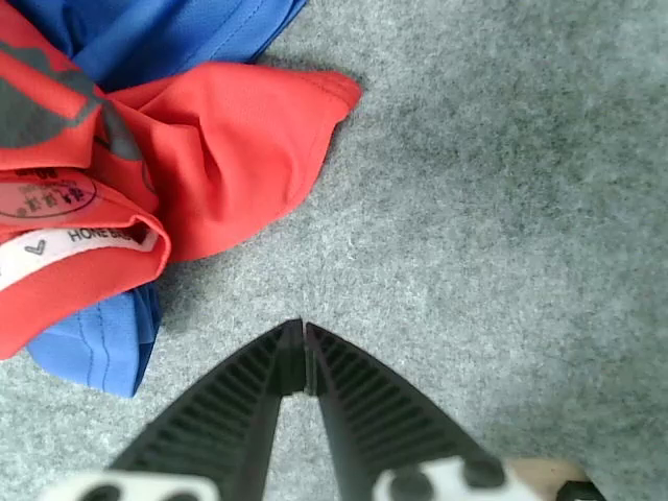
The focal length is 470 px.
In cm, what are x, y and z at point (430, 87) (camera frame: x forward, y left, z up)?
(18.4, -3.8, 6.4)

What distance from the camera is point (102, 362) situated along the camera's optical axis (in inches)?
6.46

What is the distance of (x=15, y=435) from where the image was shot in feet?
0.779

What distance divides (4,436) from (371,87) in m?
0.247

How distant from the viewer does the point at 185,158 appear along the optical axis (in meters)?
0.169

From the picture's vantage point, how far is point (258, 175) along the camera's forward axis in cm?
17.8

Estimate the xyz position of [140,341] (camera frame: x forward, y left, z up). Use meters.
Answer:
(0.159, 0.064, -0.030)

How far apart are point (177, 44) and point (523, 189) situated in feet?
0.482

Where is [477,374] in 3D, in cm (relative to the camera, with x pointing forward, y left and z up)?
(20.4, -6.3, -5.3)

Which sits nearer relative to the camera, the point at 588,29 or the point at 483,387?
the point at 588,29

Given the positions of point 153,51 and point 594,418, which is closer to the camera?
point 153,51

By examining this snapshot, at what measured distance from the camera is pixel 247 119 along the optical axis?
17.3 centimetres

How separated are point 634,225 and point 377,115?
0.110 meters

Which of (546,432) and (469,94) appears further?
(546,432)

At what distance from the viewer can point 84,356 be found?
0.532 feet

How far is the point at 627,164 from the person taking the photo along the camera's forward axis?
182mm

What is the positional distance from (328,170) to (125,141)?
77 millimetres

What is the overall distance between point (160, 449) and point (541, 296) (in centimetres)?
16.3

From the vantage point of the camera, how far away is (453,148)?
0.617ft

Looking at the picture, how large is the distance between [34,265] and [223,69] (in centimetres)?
9.1

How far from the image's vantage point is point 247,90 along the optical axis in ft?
0.556
